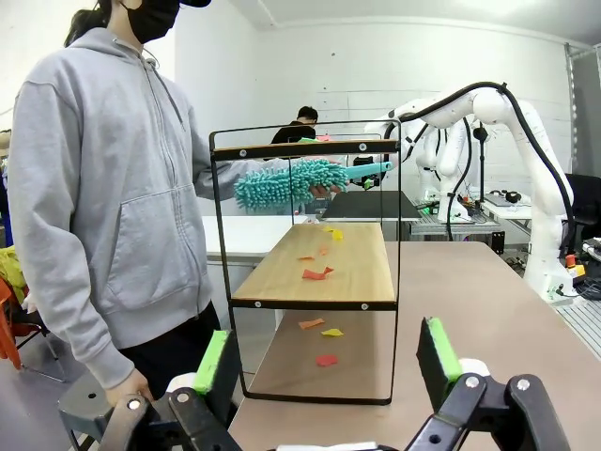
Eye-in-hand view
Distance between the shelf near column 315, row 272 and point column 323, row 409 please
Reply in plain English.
The 3D distance between the shelf near column 315, row 272 and point column 323, row 409 comes to 19.1cm.
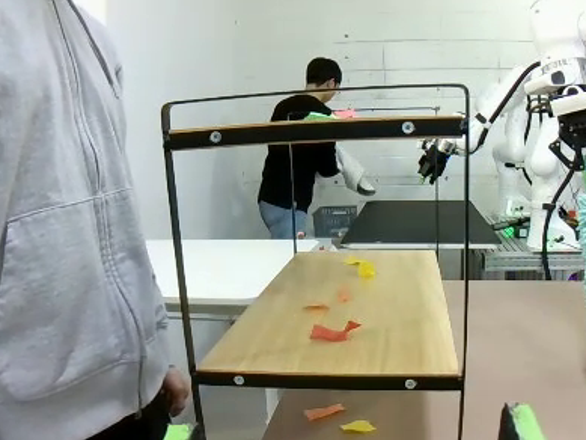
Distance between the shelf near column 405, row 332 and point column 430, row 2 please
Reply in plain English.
The 3D distance between the shelf near column 405, row 332 and point column 430, row 2 comes to 346.2cm.
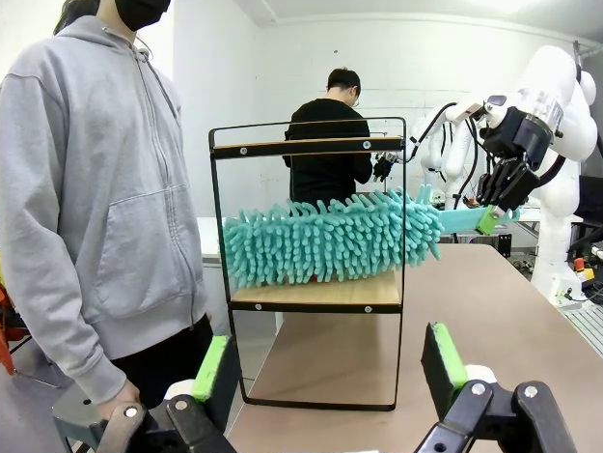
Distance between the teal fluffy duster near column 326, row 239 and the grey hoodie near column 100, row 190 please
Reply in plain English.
The 3D distance between the teal fluffy duster near column 326, row 239 and the grey hoodie near column 100, row 190 comes to 33.1cm.
